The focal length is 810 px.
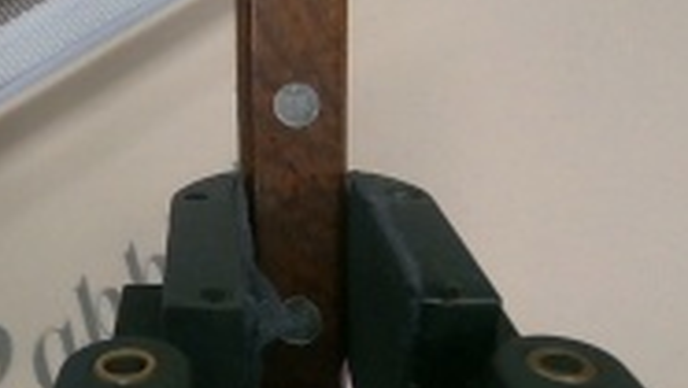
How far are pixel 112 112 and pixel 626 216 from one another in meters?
0.135

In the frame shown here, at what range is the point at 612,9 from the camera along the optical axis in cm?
25.4

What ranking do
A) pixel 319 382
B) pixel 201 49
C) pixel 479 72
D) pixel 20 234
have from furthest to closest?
pixel 479 72, pixel 201 49, pixel 20 234, pixel 319 382

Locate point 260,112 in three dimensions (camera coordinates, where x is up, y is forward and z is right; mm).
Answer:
(9, 94, -10)

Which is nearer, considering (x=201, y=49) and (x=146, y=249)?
(x=146, y=249)

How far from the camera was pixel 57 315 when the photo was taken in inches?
6.54

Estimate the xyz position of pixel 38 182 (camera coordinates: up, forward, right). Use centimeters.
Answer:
(0.3, 17.7, -7.0)

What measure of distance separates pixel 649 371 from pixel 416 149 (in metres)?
0.078

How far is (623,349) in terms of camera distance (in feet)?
0.678

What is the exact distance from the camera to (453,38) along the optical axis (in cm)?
23.1

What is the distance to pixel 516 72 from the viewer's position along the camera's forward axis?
0.233 meters

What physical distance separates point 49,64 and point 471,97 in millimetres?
111

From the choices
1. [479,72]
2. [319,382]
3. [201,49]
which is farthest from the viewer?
[479,72]

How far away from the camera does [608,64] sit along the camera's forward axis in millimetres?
244

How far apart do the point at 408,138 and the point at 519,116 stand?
0.111 ft

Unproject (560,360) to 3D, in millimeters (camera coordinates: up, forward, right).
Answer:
(-15, 77, 20)

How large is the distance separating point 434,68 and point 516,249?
0.054 meters

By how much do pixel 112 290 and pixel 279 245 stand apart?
8.9 cm

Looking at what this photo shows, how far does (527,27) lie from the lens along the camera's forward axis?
24.1 centimetres

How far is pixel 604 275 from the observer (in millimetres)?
214

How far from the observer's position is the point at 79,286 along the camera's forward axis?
17.0 centimetres

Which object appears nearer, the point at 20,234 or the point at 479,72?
the point at 20,234
